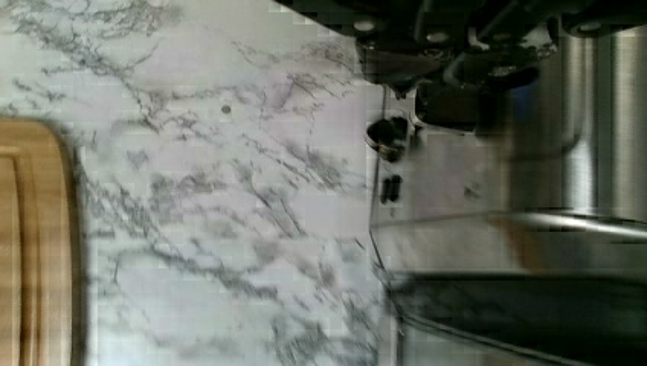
**Question:** Could you check if point (32, 307) is closer to the camera than 20 cm? Return a boolean.
**Answer:** False

**Question:** How much more distant from the viewpoint is point (319, 203) than point (511, 223)? A rough figure will do. Reply in plain English.
**Answer:** Measured from the camera, point (319, 203) sits behind point (511, 223) by 15 cm.

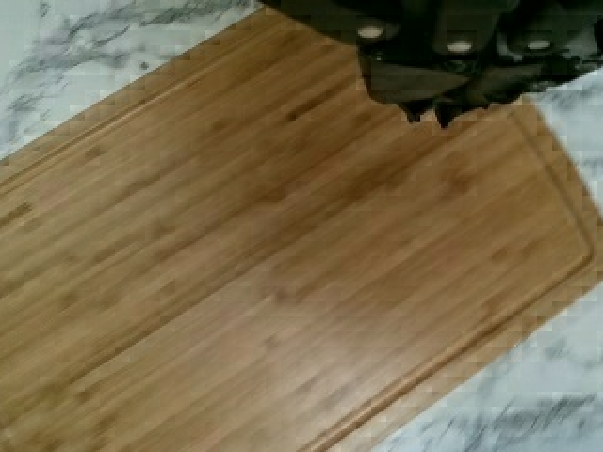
**Question:** Could you check if point (217, 172) is closer to the camera than 20 cm? Return a boolean.
**Answer:** False

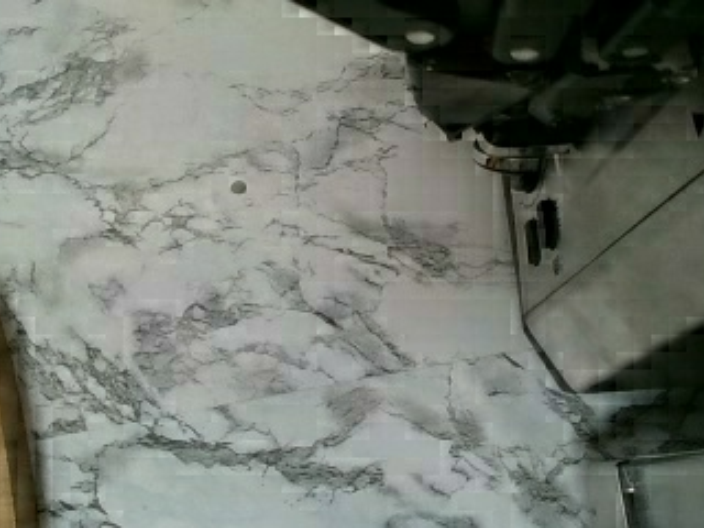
**Question:** Could you check if point (355, 375) is closer to the camera than 16 cm? Return a boolean.
**Answer:** False

